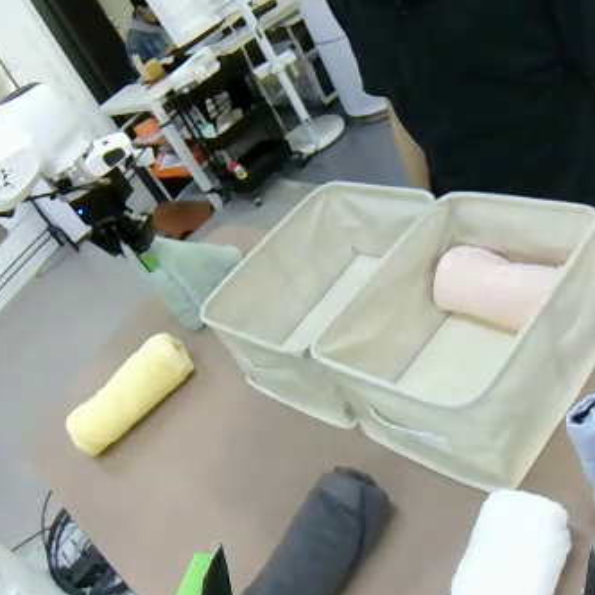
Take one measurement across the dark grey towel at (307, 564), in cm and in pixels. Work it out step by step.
True size ≈ 7.5 cm
Edge pixels: (278, 546), (343, 588)
Size in the image = sqrt((343 - 278)^2 + (588 - 546)^2) = 77 px
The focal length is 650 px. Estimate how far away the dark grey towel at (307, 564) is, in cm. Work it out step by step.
Distance = focal length * true size / size in the image = 650 * 7.5 / 77 = 63.3 cm
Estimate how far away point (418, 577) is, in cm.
62.2
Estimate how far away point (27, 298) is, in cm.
371.4
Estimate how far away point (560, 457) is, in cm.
64.4
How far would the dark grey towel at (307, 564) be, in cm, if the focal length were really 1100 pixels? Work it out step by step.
Distance = focal length * true size / size in the image = 1100 * 7.5 / 77 = 107.1 cm
